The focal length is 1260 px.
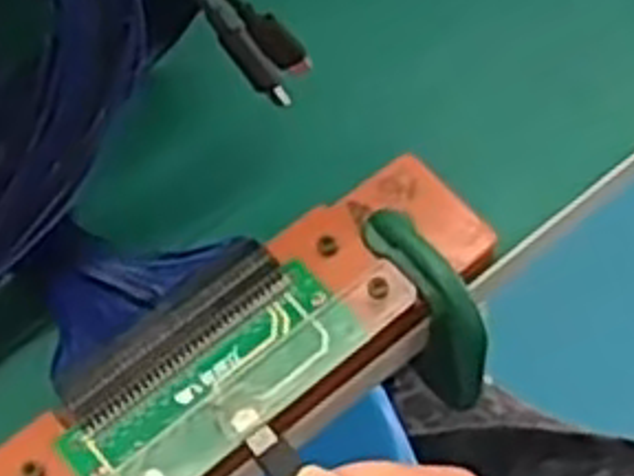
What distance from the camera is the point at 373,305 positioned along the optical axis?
41.0 cm

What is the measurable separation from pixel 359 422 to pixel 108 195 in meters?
0.283

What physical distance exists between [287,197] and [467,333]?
9.5 centimetres

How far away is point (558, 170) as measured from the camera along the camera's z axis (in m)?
0.470

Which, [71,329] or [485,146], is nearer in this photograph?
[71,329]

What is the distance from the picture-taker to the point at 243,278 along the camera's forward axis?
41.6 centimetres

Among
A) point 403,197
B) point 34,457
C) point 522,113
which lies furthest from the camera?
point 522,113

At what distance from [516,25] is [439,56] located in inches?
1.29

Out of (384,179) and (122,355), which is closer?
(122,355)

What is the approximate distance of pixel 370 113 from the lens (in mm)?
493

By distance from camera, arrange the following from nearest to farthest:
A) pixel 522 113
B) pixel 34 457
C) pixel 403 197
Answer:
pixel 34 457, pixel 403 197, pixel 522 113

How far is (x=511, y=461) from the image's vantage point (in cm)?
77.4

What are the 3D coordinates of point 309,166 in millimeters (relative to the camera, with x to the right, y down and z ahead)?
(-3, -27, 481)

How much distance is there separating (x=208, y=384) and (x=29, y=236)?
7.7cm

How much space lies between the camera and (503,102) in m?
0.487

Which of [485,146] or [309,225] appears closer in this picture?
[309,225]

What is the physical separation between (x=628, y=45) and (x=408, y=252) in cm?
13.7

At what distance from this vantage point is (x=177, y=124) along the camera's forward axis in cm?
48.0

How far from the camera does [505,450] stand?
781 mm

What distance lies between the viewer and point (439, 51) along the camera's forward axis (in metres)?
0.501

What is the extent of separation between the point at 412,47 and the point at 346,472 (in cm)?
19.2

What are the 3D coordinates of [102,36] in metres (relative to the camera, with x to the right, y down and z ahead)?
(-0.063, -0.059, 0.374)

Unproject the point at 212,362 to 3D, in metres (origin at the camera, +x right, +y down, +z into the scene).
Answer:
(-0.033, 0.040, 0.404)
